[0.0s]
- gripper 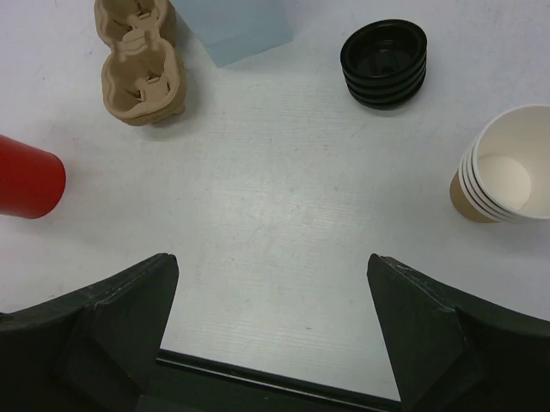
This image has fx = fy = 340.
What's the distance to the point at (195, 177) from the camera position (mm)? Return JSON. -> {"value_mm": 453}
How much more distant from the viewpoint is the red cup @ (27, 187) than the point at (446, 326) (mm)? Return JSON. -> {"value_mm": 362}
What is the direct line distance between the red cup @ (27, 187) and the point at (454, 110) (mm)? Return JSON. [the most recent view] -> {"value_mm": 551}
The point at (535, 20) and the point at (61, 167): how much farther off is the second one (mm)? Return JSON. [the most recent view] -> {"value_mm": 112}
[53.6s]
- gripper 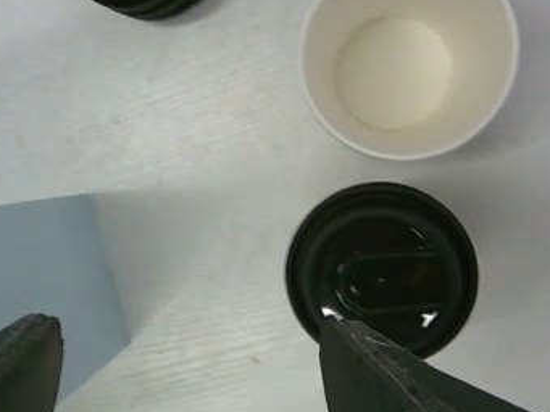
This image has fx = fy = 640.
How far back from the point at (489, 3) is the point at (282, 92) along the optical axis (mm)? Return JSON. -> {"value_mm": 124}
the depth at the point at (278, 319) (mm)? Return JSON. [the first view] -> {"value_mm": 393}
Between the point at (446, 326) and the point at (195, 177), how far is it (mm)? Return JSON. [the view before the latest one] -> {"value_mm": 401}
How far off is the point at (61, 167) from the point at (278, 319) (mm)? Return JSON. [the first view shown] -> {"value_mm": 390}
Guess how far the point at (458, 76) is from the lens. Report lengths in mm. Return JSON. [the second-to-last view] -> {"value_mm": 396}
